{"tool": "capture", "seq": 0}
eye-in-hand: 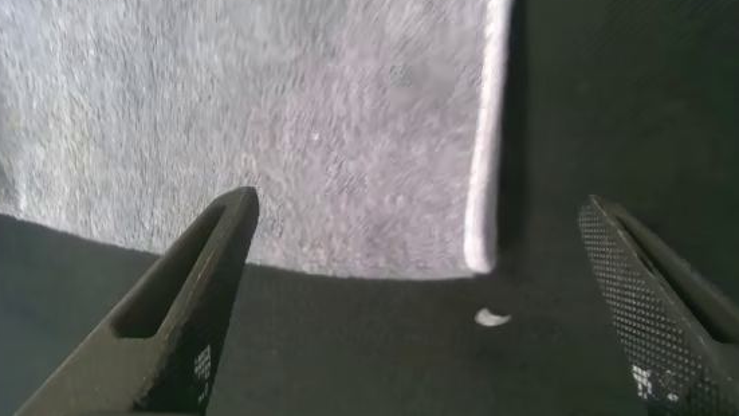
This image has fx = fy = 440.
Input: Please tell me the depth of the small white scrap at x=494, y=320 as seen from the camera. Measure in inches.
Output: It's 6.0 in away.
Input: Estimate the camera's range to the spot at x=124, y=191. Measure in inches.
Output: The depth is 8.4 in.
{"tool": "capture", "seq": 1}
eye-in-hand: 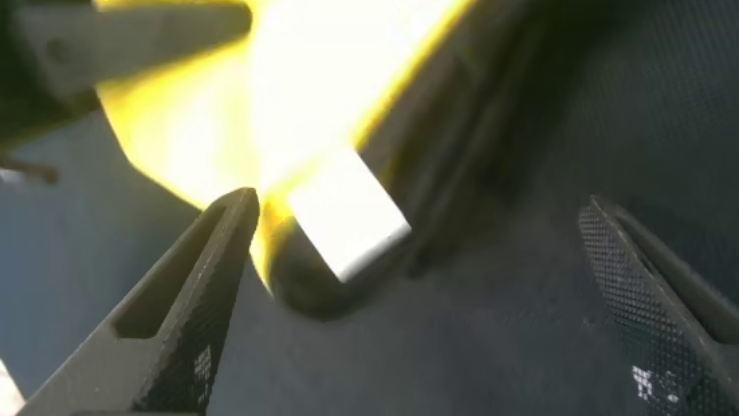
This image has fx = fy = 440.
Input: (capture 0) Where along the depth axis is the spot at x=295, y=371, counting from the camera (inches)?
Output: Around 7.5 in.
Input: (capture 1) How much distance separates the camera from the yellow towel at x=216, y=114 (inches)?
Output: Around 6.7 in.
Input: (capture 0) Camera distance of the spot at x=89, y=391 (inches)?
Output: The spot at x=89, y=391 sits about 2.7 in away.
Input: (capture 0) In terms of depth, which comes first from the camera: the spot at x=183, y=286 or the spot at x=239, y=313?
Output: Closer: the spot at x=183, y=286
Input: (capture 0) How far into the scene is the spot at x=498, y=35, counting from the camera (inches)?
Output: The depth is 5.5 in.
